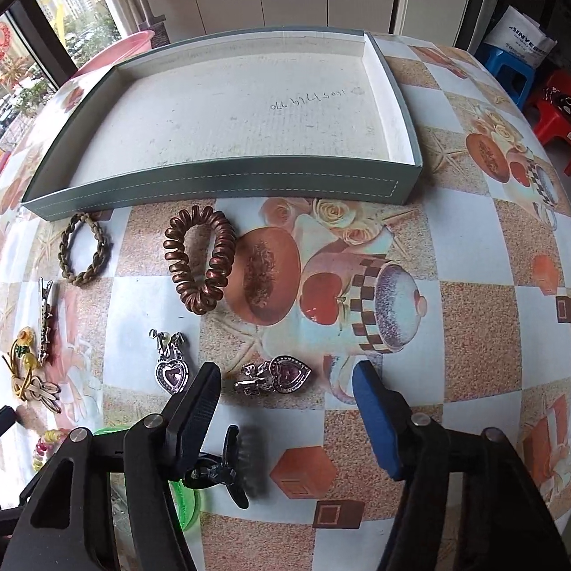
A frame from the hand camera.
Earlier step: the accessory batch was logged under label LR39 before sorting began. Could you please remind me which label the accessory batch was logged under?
The accessory batch was logged under label LR39.
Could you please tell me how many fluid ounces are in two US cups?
16 fluid ounces.
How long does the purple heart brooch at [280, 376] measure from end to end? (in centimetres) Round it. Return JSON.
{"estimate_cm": 3}
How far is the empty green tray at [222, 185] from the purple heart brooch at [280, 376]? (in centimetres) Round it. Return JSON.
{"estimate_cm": 10}
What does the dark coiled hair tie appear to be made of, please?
Shiny, flexible plastic.
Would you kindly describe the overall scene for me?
A two-fingered gripper is held over a table covered with a checkered cloth printed with shells, roses and cups. Several hair accessories and small ornaments lie on the cloth in front of a shallow, empty open box. A window is visible at the upper left, and blue and red stools stand at the upper right.
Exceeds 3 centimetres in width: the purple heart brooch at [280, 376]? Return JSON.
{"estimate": false}
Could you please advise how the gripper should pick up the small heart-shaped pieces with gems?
Gently, by their metal edges.
